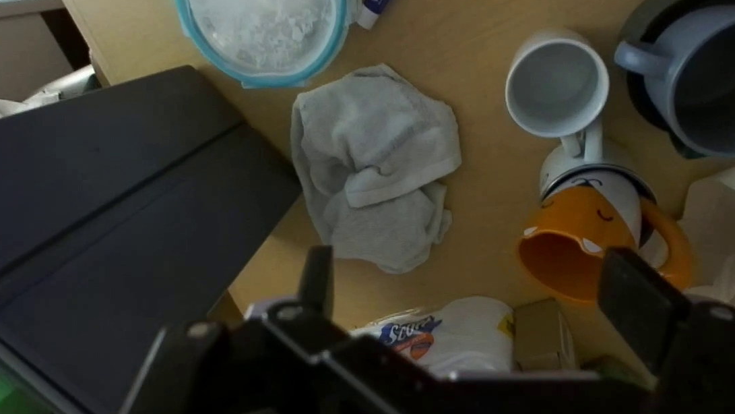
I'm trying to tell which is farther from the camera, the spot at column 462, row 205 or the spot at column 137, row 111. Answer in a sentence.
=> I think the spot at column 462, row 205.
What distance separates the spot at column 141, row 162 from the camera? Tell me briefly.
=> About 41.7 cm.
Tell me the distance from the viewpoint to the spot at column 410, row 164. Tell me briefly.
=> Close to 48.8 cm.
How far away from the viewer does the spot at column 671, row 239 sit? Tell me briefly.
=> Roughly 39.4 cm from the viewpoint.
Quick check: how far is the spot at column 410, row 164 from the spot at column 141, row 162? Tell me briefly.
=> Approximately 24.3 cm.
Depth to the spot at column 140, row 255, please. Tell me briefly.
=> 36.6 cm or so.
